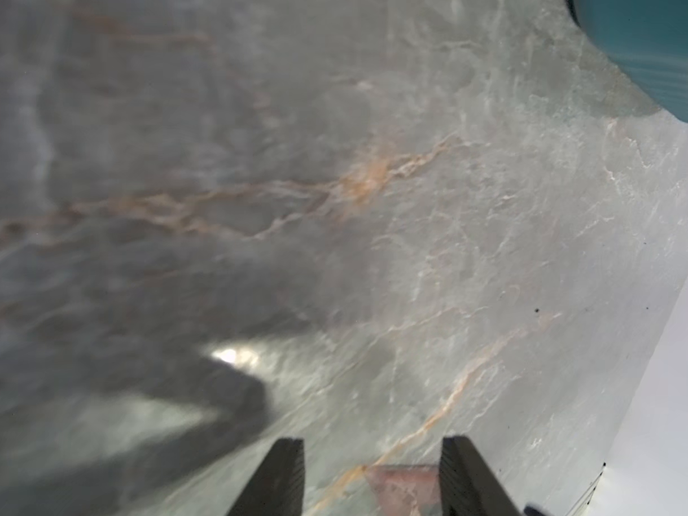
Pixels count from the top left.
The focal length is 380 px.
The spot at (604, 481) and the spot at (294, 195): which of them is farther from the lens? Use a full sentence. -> Measured from the camera, the farther of the spot at (604, 481) and the spot at (294, 195) is the spot at (604, 481).
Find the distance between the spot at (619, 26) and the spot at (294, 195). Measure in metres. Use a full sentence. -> The real-world distance between the spot at (619, 26) and the spot at (294, 195) is approximately 0.113 m.
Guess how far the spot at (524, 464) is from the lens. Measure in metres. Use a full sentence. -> From the viewpoint of this photo, the spot at (524, 464) is 0.282 m away.
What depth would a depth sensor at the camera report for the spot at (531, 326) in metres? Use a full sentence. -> The camera depth at the spot at (531, 326) is 0.201 m.
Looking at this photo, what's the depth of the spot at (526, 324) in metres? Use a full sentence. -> Along the camera's viewing axis, the spot at (526, 324) is 0.195 m out.
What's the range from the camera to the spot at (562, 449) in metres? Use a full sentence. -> The camera sees the spot at (562, 449) at a depth of 0.356 m.
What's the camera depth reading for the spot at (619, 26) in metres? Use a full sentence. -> In camera coordinates, the spot at (619, 26) has a depth of 0.110 m.
